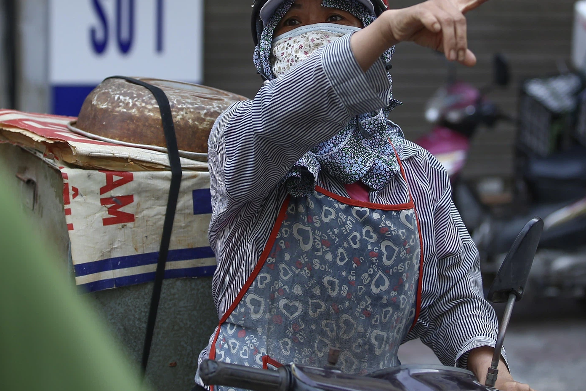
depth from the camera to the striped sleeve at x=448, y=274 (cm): 211.0
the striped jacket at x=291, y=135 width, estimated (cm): 55.2
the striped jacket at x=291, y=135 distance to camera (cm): 186.8
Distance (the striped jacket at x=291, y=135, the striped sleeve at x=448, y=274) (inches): 17.1
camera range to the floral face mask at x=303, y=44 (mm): 2077
